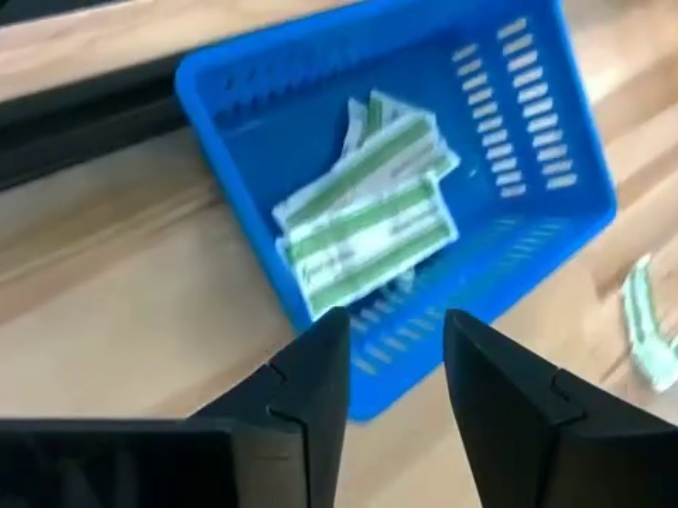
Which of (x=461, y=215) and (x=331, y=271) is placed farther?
(x=461, y=215)

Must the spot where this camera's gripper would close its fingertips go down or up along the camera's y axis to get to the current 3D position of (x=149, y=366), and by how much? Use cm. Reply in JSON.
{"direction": "down", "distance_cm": 2.0}

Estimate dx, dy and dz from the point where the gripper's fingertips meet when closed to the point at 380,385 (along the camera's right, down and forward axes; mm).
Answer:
(-2, 22, 37)

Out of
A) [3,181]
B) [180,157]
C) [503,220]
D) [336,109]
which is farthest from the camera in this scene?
[503,220]

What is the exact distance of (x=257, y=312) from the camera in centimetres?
18.4

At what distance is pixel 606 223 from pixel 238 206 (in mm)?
159

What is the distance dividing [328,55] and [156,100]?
6.0 cm

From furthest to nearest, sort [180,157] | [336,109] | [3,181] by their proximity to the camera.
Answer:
[336,109] > [180,157] > [3,181]

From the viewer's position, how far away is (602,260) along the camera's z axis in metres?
0.284

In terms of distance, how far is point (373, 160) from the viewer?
0.631ft

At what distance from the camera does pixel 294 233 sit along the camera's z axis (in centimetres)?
17.2

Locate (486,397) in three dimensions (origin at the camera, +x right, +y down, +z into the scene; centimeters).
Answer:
(2.6, 2.5, 7.9)

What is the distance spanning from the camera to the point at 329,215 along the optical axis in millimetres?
179

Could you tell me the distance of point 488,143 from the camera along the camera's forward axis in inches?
8.79

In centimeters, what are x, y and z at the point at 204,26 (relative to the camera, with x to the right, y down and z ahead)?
(-4.9, -8.4, 17.0)

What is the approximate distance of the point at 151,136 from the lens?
16.3 centimetres

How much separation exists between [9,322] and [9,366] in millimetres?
14

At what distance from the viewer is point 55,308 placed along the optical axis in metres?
0.153

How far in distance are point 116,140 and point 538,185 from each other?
179mm

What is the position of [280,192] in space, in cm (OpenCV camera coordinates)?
(-2.3, -2.4, 18.2)

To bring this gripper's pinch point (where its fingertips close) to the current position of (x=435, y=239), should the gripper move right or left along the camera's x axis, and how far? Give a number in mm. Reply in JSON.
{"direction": "right", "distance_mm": 28}

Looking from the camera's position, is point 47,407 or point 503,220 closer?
point 47,407

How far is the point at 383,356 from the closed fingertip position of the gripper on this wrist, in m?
0.052

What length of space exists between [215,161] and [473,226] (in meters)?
0.143

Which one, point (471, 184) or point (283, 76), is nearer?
point (283, 76)

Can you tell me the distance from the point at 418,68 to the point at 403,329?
124mm

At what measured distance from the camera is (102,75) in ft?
0.469
